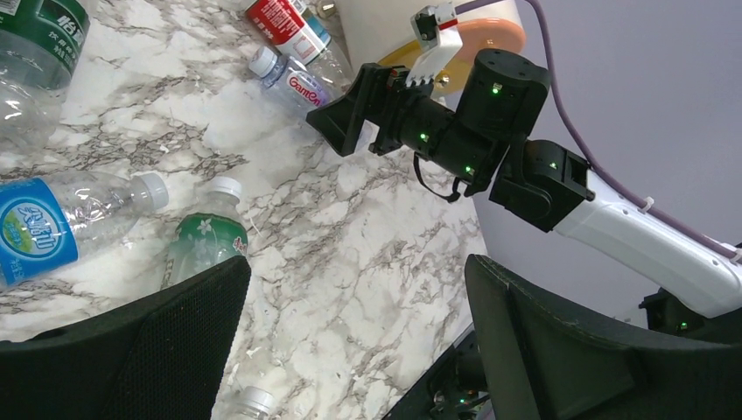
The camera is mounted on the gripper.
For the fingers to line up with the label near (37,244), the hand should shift 20.7cm left.
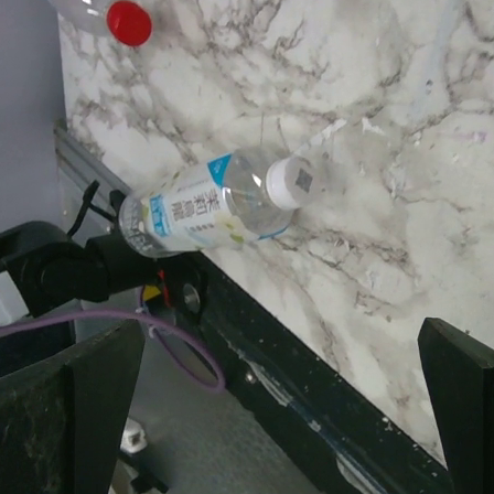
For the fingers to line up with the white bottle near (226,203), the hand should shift 3.7cm left.
